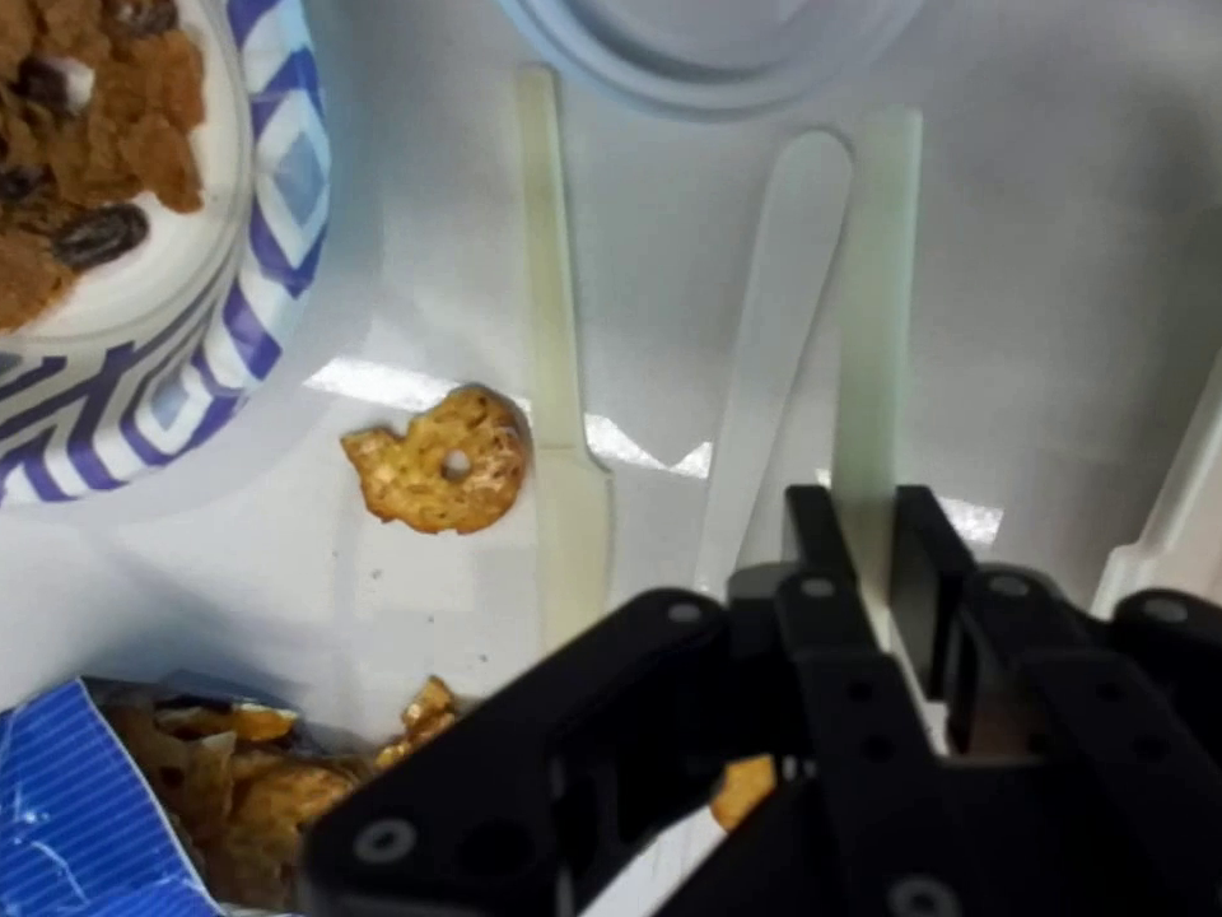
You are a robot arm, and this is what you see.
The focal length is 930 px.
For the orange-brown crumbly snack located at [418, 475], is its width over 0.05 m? no
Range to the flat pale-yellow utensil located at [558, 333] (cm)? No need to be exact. 21
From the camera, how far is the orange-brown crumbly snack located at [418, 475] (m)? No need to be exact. 0.22
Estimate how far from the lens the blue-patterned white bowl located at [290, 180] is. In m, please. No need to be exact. 0.16
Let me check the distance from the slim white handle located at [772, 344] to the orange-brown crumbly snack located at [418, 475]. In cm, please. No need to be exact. 9
